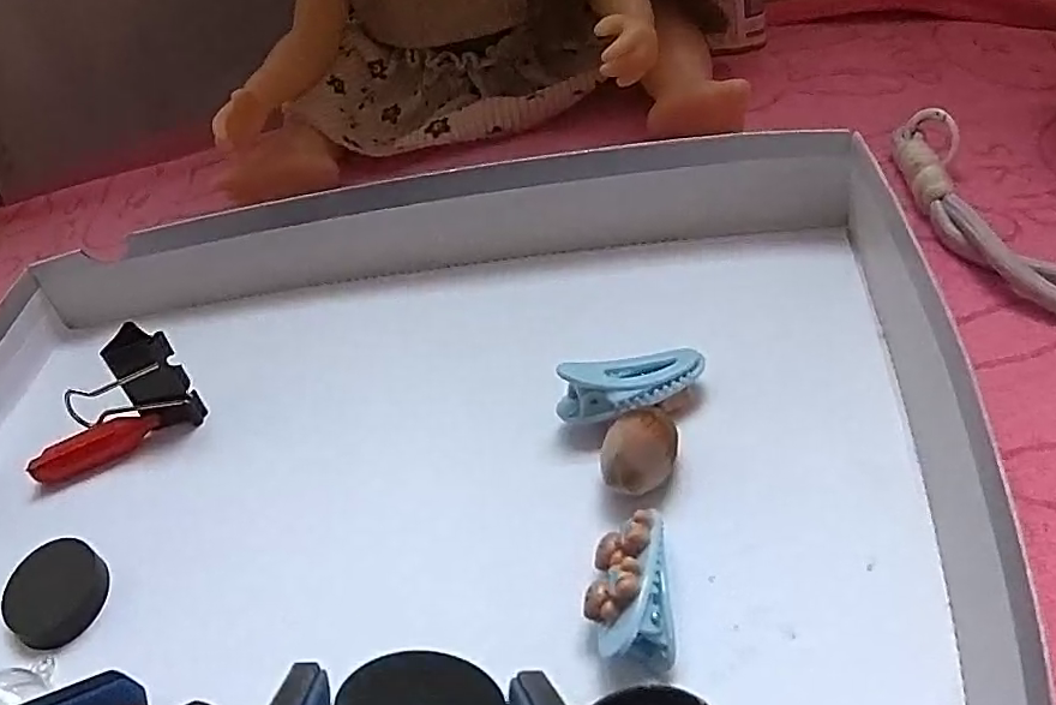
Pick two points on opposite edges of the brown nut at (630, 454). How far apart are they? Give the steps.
Real span ~ 1.9 cm
Edge pixels: (599, 454), (677, 454)
Span in the image = 677 - 599 = 78 px
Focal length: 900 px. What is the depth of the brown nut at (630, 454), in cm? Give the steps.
Distance = focal length * real span / span in the image = 900 * 1.9 / 78 = 21.9 cm
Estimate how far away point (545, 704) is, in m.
0.126
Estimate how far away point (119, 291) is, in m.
0.329
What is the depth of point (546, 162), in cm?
26.2
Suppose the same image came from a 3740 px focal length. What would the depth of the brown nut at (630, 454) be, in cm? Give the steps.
Distance = focal length * real span / span in the image = 3740 * 1.9 / 78 = 91.1 cm
